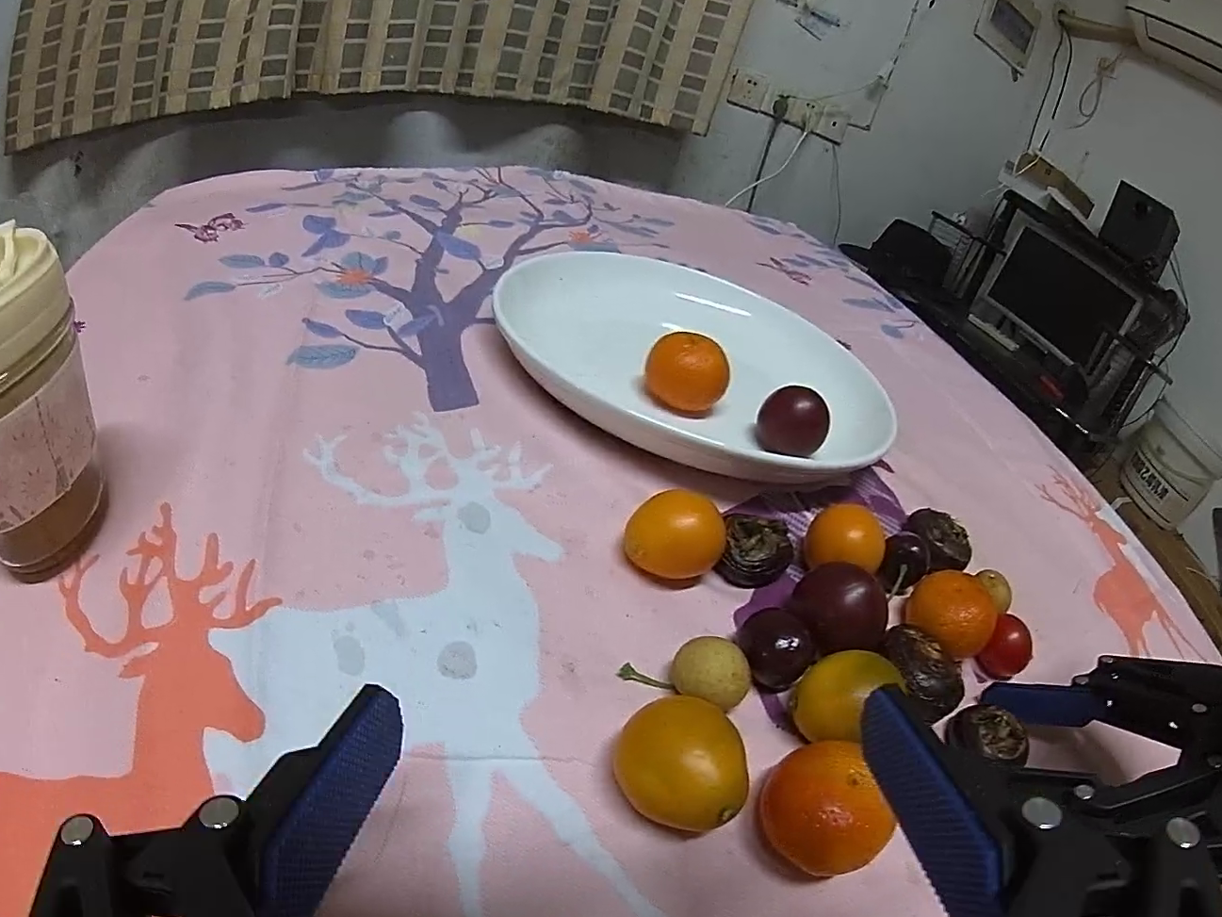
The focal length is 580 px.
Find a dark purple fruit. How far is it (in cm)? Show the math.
Pixel: (792, 419)
Endpoints: (758, 412), (828, 430)
Span in pixels = sqrt((828 - 758)^2 + (430 - 412)^2) = 72 px
Physical span ≈ 3.8 cm
Distance = focal length * physical span / span in pixels = 580 * 3.8 / 72 = 30.6 cm
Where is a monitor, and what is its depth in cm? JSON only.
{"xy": [1062, 299], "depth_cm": 113.7}
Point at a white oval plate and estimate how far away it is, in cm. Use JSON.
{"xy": [543, 309], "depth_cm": 34.8}
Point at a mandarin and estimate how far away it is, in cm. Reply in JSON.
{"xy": [687, 369], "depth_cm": 29.0}
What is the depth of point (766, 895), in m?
0.146
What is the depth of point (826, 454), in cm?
32.4
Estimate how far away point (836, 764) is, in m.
0.151
